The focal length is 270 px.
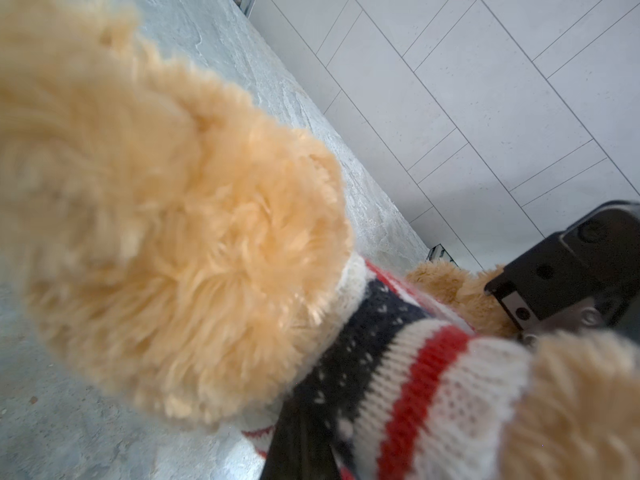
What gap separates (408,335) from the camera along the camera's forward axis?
0.07 metres

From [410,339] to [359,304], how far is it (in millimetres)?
17

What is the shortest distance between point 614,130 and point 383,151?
1.230 ft

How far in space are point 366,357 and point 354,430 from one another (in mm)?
16

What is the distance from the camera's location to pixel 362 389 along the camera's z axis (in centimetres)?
6.6

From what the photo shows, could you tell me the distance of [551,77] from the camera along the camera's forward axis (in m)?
0.51

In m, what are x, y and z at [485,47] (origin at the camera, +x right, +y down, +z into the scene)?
(0.294, -0.321, 0.528)

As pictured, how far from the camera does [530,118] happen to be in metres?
0.53

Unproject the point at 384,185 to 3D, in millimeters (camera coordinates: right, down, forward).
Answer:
(154, -123, 686)

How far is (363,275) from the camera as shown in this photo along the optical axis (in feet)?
0.28

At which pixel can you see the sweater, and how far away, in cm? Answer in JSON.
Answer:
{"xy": [419, 366], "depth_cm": 6.4}

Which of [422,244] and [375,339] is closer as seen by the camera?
[375,339]

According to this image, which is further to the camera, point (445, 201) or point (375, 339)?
point (445, 201)

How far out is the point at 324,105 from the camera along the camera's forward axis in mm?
683

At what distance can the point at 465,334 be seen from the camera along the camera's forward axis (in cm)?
6.9

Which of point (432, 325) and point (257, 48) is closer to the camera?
point (432, 325)

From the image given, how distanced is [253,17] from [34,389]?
0.81m

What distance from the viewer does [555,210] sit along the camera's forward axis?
1.846 feet
